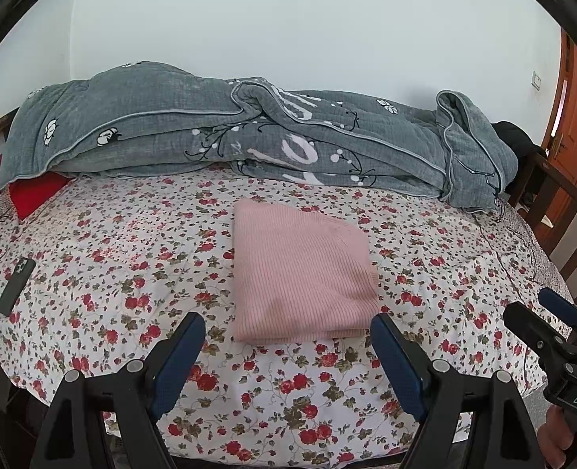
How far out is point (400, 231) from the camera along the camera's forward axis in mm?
515

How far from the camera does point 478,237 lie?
1.783 ft

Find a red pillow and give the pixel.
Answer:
[37,193]

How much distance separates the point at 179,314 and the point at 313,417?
0.724 ft

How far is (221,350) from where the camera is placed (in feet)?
0.897

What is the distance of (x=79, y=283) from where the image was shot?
0.302m

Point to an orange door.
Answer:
[574, 97]

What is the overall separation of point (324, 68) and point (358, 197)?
1.693 feet

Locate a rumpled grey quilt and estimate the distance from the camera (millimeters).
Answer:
(252, 141), 560 millimeters

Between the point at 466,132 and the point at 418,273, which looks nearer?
the point at 418,273

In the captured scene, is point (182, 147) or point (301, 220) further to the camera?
point (182, 147)

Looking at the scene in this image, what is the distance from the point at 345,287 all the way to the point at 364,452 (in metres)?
0.226

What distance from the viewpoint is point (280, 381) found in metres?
0.253

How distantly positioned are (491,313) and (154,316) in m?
0.566

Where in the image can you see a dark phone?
[16, 285]

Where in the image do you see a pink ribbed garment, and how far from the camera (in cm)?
(302, 279), 30.6 cm

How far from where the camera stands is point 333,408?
23.8 cm

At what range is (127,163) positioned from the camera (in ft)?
1.796

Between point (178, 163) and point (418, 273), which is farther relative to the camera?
point (178, 163)

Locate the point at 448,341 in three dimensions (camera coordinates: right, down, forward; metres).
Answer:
(0.247, 0.159, 0.291)

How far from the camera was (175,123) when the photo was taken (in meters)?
0.515

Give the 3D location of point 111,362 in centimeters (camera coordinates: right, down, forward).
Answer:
(-23.7, 16.5, 23.1)

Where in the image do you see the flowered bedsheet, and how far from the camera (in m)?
(124,269), 0.347 m
